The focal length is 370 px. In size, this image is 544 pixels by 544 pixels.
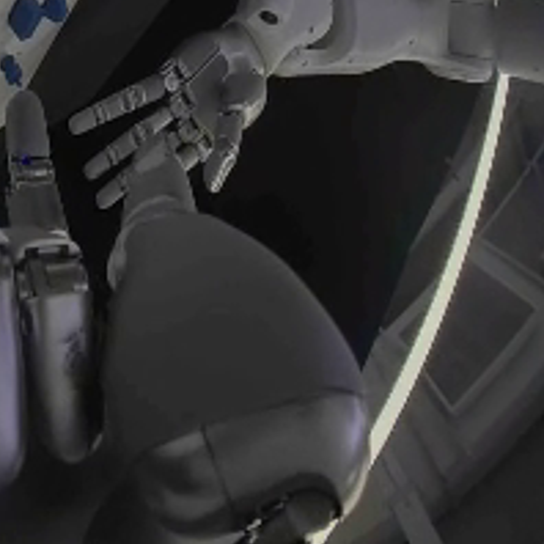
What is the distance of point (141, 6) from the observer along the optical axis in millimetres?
490

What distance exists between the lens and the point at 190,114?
0.323 m

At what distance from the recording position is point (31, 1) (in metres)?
0.170

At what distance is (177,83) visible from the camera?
1.031ft

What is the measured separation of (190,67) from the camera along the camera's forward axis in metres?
0.318
